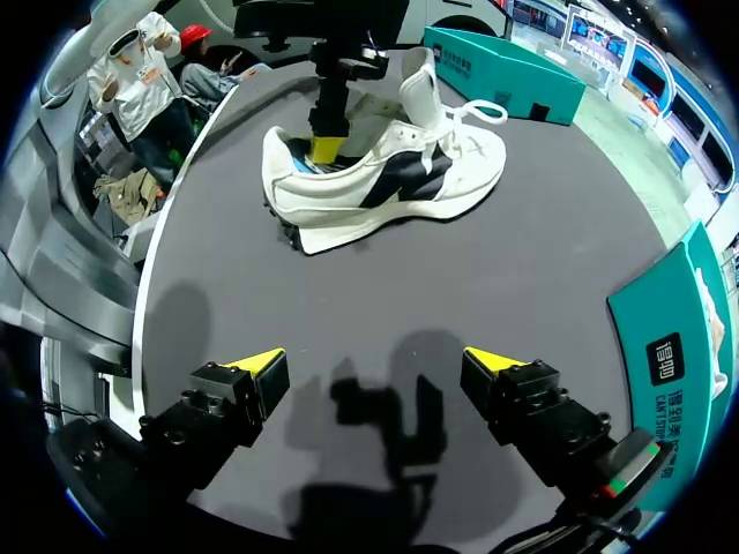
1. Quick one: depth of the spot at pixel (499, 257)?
24.0 cm.
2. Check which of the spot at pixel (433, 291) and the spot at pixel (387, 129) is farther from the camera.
The spot at pixel (433, 291).
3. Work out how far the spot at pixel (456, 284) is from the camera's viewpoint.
23.0 cm.
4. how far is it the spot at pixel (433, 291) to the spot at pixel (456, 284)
2.5 cm.
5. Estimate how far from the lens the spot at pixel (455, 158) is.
22.2 cm.
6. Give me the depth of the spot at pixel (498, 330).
20.5 cm.
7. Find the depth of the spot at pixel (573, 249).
24.0 cm.
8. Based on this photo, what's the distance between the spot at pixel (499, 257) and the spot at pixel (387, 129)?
17.2 cm.
